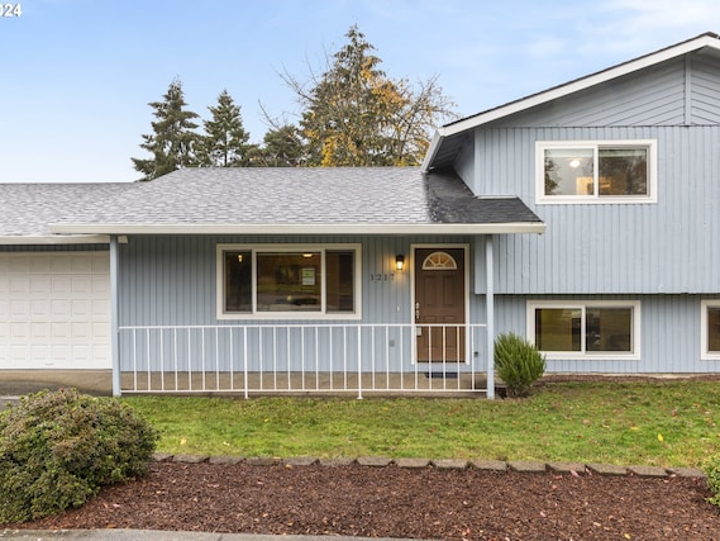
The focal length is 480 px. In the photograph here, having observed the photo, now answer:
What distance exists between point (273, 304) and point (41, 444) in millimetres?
5145

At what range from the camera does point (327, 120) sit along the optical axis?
2070 cm

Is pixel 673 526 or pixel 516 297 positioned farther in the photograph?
pixel 516 297

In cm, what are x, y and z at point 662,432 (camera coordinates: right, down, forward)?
(310, 166, 490)

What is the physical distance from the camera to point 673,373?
780 centimetres

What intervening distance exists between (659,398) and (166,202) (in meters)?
7.94

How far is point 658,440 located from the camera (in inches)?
183

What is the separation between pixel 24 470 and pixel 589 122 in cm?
816

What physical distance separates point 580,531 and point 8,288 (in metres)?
9.54

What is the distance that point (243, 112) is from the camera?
34.0 metres

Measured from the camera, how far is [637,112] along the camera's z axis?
756 centimetres

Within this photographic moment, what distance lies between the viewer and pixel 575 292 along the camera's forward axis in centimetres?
756

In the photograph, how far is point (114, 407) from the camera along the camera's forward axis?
3.79 m

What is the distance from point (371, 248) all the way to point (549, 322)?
127 inches

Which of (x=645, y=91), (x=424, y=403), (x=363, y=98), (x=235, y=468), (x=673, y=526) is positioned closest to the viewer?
(x=673, y=526)

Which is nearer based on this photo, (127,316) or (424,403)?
(424,403)

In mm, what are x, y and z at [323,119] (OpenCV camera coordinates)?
(-1538, -6332, 20377)

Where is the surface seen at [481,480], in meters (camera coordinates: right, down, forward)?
(0.91, 1.57, 3.61)

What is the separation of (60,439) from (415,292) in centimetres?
581

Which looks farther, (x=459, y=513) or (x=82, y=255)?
(x=82, y=255)

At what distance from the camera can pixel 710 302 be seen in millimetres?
7760

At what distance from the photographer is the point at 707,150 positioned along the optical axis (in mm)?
7437

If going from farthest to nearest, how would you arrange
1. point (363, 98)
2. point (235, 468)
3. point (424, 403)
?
point (363, 98)
point (424, 403)
point (235, 468)
